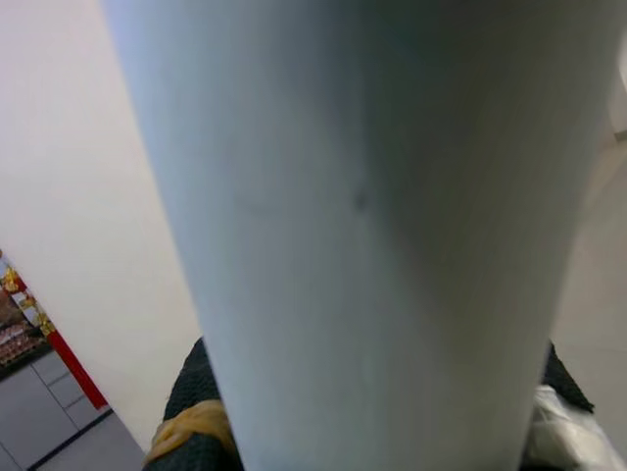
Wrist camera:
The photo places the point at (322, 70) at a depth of 2in.
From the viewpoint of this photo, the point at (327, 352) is 2in away.
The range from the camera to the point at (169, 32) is 2in.
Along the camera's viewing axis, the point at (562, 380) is 3in out.
